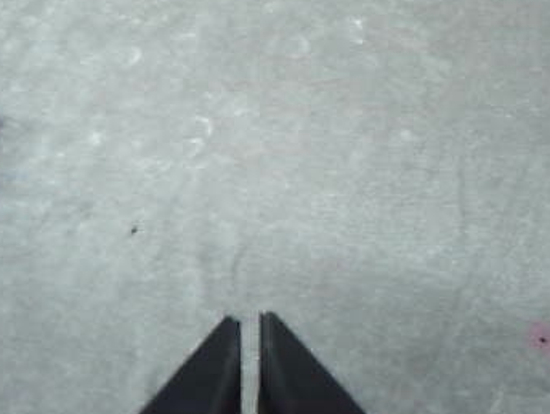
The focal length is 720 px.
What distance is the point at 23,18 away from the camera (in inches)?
15.08

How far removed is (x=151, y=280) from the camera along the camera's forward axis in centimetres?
28.2

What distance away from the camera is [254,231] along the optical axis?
0.29 meters

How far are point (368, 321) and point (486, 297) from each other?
4.2 centimetres

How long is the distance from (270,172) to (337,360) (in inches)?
3.37

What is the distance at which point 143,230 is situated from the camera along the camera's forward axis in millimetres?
295

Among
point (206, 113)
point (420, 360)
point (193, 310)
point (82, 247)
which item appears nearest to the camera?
point (420, 360)

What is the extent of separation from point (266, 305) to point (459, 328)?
68 millimetres

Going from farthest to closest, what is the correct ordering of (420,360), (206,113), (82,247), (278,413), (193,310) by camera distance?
(206,113)
(82,247)
(193,310)
(420,360)
(278,413)

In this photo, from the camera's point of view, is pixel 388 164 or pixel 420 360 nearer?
pixel 420 360

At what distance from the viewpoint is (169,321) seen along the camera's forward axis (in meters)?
0.27

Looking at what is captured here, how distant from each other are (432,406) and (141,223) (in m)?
0.13

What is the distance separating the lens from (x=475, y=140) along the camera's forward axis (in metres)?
0.29

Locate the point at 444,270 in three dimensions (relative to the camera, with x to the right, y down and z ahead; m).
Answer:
(0.061, 0.023, 0.266)

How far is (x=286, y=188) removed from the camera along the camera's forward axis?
0.973ft

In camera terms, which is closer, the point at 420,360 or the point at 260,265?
the point at 420,360

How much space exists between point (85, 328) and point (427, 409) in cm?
12.7

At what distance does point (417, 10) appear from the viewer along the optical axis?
1.119 feet

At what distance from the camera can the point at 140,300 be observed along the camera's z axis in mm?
278

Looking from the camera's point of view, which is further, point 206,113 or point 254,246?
point 206,113

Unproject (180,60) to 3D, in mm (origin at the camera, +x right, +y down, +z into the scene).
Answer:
(-46, -71, 347)

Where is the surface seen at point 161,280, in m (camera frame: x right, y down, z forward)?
(-0.044, 0.028, 0.282)

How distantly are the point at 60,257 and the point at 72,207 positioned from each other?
2.4 centimetres
